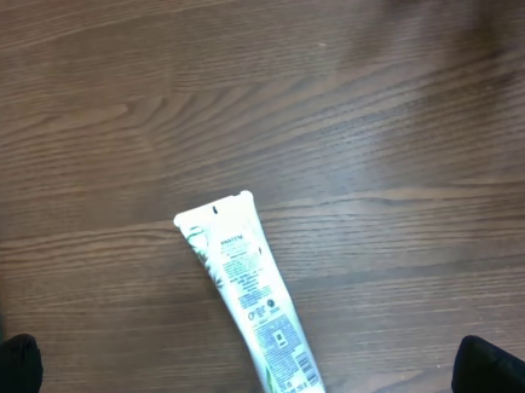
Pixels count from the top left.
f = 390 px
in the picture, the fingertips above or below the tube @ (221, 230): Below.
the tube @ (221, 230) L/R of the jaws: Left.
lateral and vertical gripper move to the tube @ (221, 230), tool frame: Left 18 mm, down 88 mm.
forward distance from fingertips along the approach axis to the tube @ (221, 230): 234 mm.
